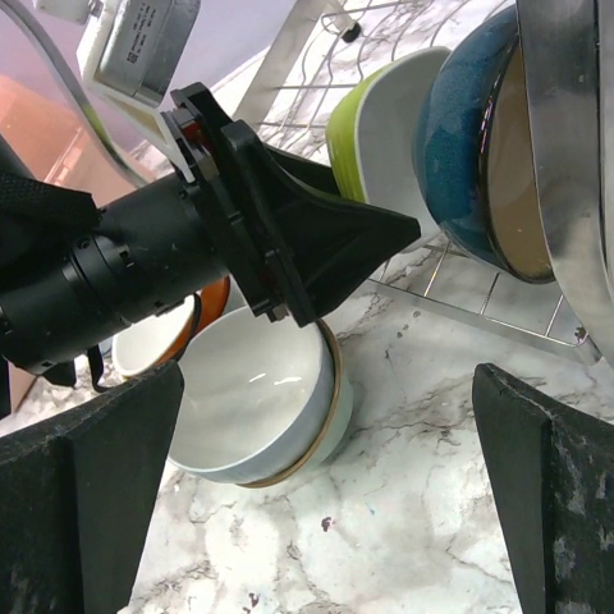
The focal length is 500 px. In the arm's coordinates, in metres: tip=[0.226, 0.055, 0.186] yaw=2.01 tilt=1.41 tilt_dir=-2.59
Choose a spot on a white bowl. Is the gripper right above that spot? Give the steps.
White bowl: at (257, 393)
Going straight down, the gripper lands at: (526, 469)
Gap right in the picture ≈ -0.154 m
Gap up in the picture ≈ 0.061 m
Picture right, in the arm's axes = (cos(yaw), sin(yaw)) = (cos(2.01), sin(2.01)) = (-0.425, 0.905)
Picture up, in the arm's axes = (-sin(yaw), cos(yaw)) = (-0.905, -0.425)
Move = gap right × picture right + gap up × picture up = -0.154 × (-0.425, 0.905) + 0.061 × (-0.905, -0.425) = (0.010, -0.165) m
Target = tip + move = (0.226, 0.055) + (0.010, -0.165) = (0.236, -0.110) m
Distance to move = √(0.010² + (-0.165)²) = 0.165 m
Lined up (within 0.02 m)? 0.165 ≥ 0.02, so no
